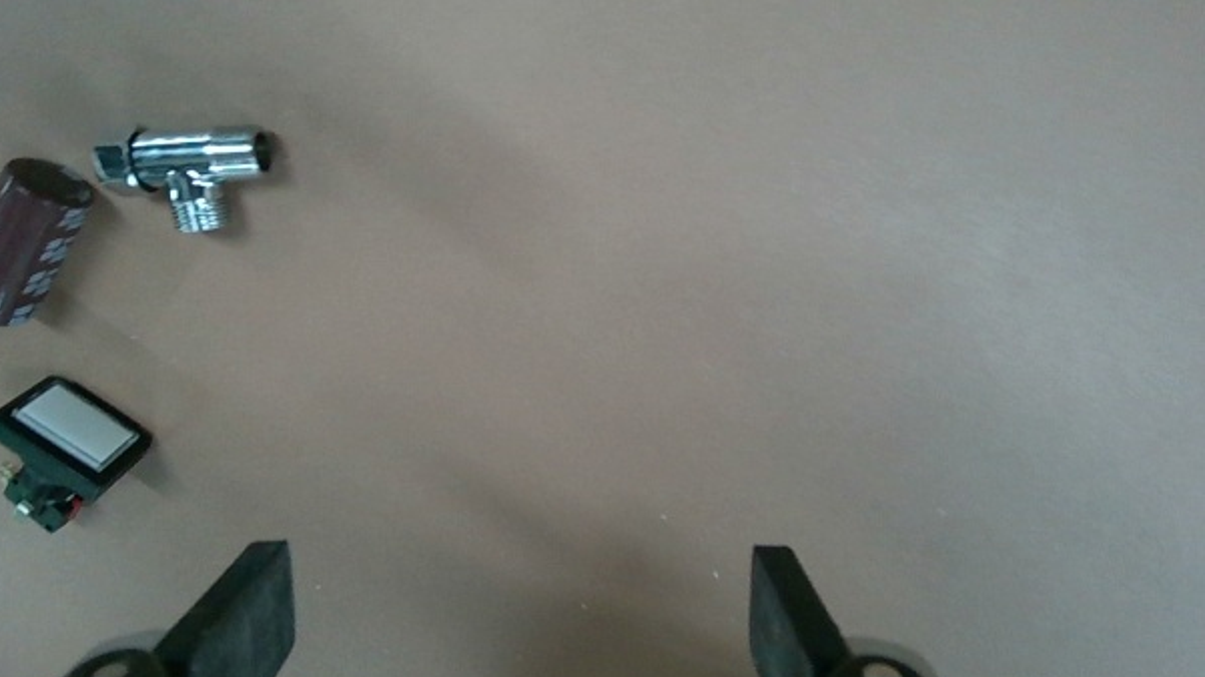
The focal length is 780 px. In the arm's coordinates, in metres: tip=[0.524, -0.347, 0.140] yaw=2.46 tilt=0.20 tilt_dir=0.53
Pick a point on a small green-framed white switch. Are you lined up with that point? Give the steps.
Small green-framed white switch: at (65, 447)
Spot straight below the gripper: (568, 351)
Gap right in the picture: about -0.197 m
Gap up in the picture: about -0.031 m
Picture right, in the arm's axes = (cos(yaw), sin(yaw)) = (cos(2.46), sin(2.46)) = (-0.777, 0.630)
Picture up, in the arm's axes = (-sin(yaw), cos(yaw)) = (-0.630, -0.777)
Move = gap right * picture right + gap up * picture up = -0.197 * (-0.777, 0.630) + (-0.031) * (-0.630, -0.777) = (0.173, -0.100) m
New position = tip + move = (0.524, -0.347) + (0.173, -0.100) = (0.697, -0.447) m
Distance to move = sqrt(0.173^2 + (-0.100)^2) = 0.200 m
Lined up (within 0.02 m)? 0.200 >= 0.02, so no
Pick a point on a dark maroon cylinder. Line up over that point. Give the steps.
Dark maroon cylinder: at (23, 243)
Spot straight below the gripper: (568, 351)
Gap right in the picture: about -0.199 m
Gap up in the picture: about 0.050 m
Picture right, in the arm's axes = (cos(yaw), sin(yaw)) = (cos(2.46), sin(2.46)) = (-0.777, 0.630)
Picture up, in the arm's axes = (-sin(yaw), cos(yaw)) = (-0.630, -0.777)
Move = gap right * picture right + gap up * picture up = -0.199 * (-0.777, 0.630) + 0.050 * (-0.630, -0.777) = (0.123, -0.164) m
New position = tip + move = (0.524, -0.347) + (0.123, -0.164) = (0.647, -0.511) m
Distance to move = sqrt(0.123^2 + (-0.164)^2) = 0.205 m
Lined up before the move (within 0.02 m)? 0.205 >= 0.02, so no
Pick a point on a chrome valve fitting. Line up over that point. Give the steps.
Chrome valve fitting: at (191, 167)
Spot straight below the gripper: (568, 351)
Gap right in the picture: about -0.133 m
Gap up in the picture: about 0.076 m
Picture right, in the arm's axes = (cos(yaw), sin(yaw)) = (cos(2.46), sin(2.46)) = (-0.777, 0.630)
Picture up, in the arm's axes = (-sin(yaw), cos(yaw)) = (-0.630, -0.777)
Move = gap right * picture right + gap up * picture up = -0.133 * (-0.777, 0.630) + 0.076 * (-0.630, -0.777) = (0.055, -0.143) m
New position = tip + move = (0.524, -0.347) + (0.055, -0.143) = (0.579, -0.490) m
Distance to move = sqrt(0.055^2 + (-0.143)^2) = 0.153 m
Lined up before the move (within 0.02 m)? 0.153 >= 0.02, so no
